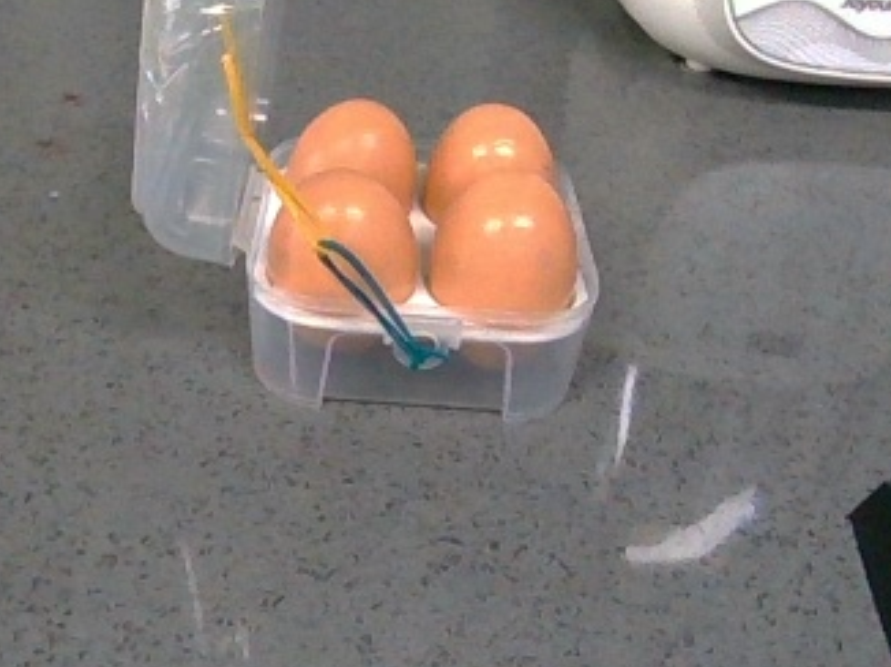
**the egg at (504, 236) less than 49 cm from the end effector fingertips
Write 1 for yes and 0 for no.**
1

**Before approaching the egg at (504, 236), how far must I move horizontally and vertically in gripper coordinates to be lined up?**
4.1 cm to the right, 7.0 cm down

